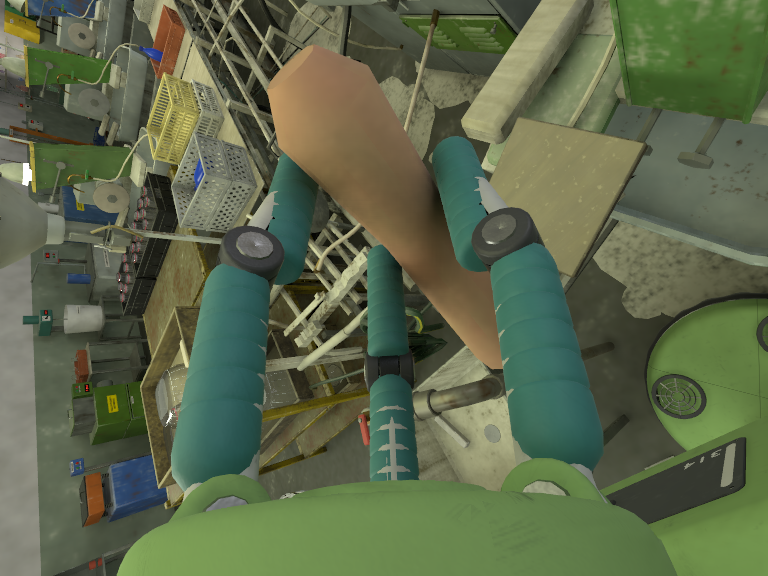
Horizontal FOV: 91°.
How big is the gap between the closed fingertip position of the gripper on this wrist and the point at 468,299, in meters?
0.047

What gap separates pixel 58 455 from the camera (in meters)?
4.655

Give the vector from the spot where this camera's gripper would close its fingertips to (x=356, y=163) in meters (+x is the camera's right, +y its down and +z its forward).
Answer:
(-0.006, -0.009, -0.029)

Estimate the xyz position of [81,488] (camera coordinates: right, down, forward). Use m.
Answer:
(-3.485, 2.310, 4.367)

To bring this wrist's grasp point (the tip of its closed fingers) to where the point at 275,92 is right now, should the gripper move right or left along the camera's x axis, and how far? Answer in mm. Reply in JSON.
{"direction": "left", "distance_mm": 25}

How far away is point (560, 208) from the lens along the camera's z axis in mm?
572

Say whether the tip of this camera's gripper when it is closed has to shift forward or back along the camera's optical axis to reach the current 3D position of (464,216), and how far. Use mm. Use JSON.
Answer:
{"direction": "back", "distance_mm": 34}

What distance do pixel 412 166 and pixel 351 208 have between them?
2.1 centimetres

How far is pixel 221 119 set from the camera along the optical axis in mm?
2119

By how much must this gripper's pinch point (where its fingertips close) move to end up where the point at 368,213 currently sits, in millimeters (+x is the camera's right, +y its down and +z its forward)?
(-3, 1, -15)

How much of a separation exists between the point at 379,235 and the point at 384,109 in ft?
0.124

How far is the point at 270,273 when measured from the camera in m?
0.085

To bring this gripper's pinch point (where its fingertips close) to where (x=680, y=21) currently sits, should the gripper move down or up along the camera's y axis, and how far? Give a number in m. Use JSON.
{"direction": "up", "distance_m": 0.287}

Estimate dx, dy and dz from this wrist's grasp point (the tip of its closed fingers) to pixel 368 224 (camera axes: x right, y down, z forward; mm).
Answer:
(-3, 4, -10)

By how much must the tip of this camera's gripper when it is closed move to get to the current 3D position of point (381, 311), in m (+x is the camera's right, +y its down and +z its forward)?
(0.001, 0.032, 0.003)

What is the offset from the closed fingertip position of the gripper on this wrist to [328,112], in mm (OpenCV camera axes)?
(-12, -18, -38)

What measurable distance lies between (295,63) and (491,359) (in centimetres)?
14.1

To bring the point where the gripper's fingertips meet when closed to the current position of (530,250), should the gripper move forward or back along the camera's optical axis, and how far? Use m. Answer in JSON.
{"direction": "back", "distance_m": 0.049}

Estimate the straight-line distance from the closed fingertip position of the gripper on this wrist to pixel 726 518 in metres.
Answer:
0.280

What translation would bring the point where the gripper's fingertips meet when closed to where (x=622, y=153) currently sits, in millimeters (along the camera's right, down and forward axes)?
(327, -160, 389)
